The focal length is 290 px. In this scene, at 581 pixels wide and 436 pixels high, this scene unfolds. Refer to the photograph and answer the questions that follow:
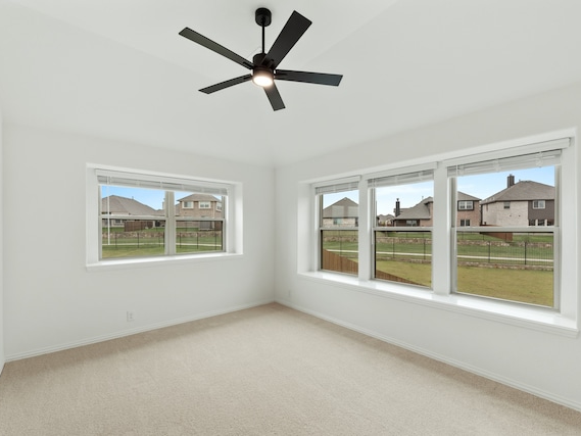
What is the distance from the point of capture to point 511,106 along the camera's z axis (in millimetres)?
2384

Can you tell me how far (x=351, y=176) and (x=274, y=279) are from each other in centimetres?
222

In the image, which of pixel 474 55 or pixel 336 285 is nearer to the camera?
pixel 474 55

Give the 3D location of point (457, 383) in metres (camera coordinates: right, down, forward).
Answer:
(1.42, 1.40, 2.42)

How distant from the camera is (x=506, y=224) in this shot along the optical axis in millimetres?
2756

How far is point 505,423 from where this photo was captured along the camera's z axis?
1.94 meters

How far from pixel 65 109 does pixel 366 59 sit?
9.69 feet

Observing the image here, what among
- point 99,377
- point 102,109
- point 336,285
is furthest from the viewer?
point 336,285

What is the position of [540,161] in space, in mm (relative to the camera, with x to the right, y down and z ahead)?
(2136, -478, 2417)

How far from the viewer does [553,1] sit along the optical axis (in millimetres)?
1742

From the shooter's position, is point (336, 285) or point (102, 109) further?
point (336, 285)

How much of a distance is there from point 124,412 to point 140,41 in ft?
9.75

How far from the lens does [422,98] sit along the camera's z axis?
269 centimetres

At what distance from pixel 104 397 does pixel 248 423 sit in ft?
3.93

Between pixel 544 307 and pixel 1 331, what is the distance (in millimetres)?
4946

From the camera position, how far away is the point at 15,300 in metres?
2.91

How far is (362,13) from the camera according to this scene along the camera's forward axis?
7.24 feet

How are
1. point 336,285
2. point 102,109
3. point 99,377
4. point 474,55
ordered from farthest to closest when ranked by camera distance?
point 336,285 → point 102,109 → point 99,377 → point 474,55

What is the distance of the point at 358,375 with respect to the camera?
2.58 m

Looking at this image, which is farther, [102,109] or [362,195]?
[362,195]

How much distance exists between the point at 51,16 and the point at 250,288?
12.4ft

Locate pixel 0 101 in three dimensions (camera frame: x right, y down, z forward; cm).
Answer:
(-264, -106, 273)

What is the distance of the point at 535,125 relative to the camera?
226cm
